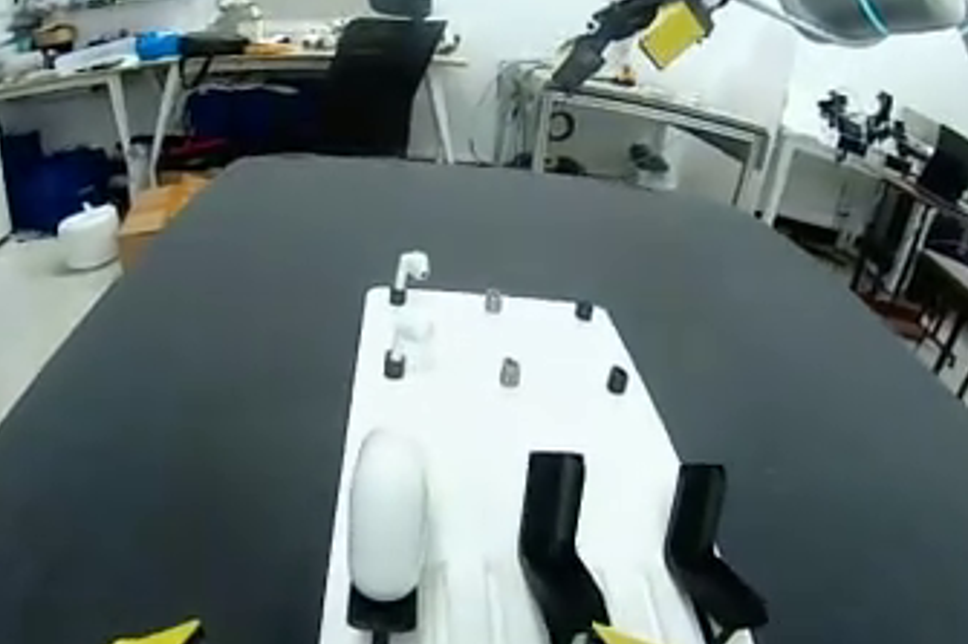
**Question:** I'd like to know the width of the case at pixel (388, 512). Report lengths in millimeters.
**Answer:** Maybe 22 millimeters.

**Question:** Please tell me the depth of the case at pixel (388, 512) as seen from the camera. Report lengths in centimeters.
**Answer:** It's roughly 17.1 centimeters from the lens.

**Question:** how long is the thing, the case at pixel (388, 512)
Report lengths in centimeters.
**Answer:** It's 5.2 centimeters long.

